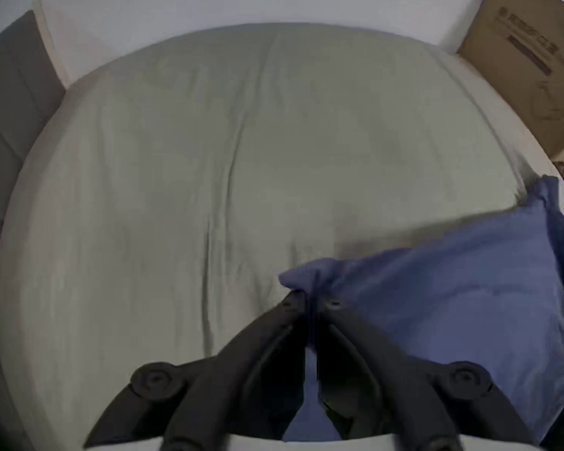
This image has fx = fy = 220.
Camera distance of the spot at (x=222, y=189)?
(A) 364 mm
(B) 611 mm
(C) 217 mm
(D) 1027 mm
C

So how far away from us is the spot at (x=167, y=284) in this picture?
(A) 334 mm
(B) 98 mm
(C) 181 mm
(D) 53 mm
C

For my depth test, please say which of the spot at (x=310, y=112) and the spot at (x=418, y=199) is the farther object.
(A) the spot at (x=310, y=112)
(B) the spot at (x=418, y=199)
A

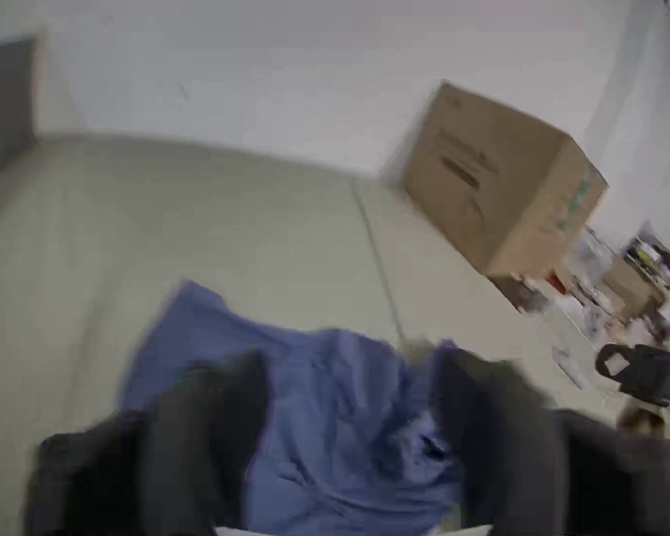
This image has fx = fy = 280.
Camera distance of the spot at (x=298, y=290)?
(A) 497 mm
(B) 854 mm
A

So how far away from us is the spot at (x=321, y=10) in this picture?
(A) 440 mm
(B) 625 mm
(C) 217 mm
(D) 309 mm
B

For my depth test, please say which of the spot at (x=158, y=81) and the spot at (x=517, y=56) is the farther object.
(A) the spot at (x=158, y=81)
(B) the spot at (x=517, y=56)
B

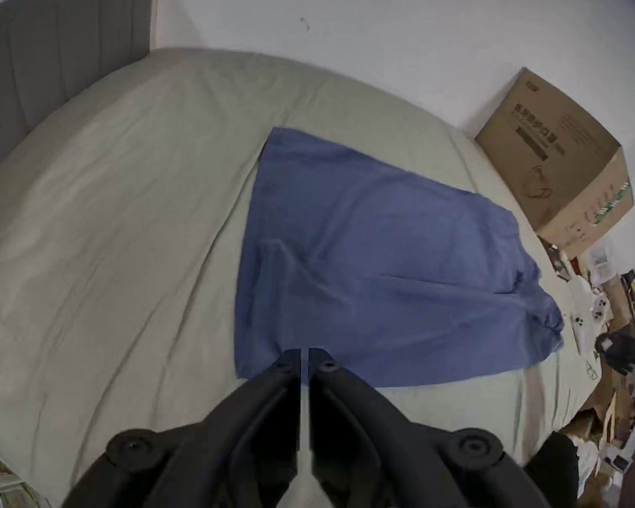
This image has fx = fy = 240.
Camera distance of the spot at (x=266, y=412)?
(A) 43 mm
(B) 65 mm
B

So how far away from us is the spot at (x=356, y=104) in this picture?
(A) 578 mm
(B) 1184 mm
A

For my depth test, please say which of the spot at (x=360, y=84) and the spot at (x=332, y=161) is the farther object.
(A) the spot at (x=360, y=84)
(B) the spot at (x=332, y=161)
A

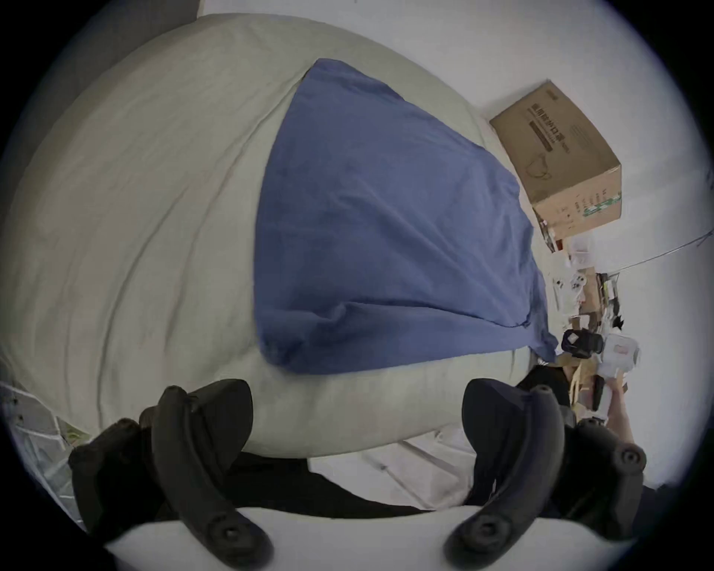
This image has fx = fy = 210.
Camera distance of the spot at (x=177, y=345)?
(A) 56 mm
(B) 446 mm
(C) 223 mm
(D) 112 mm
D

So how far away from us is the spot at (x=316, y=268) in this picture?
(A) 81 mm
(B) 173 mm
B

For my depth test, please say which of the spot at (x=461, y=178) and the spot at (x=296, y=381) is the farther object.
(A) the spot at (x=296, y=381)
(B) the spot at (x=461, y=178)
B

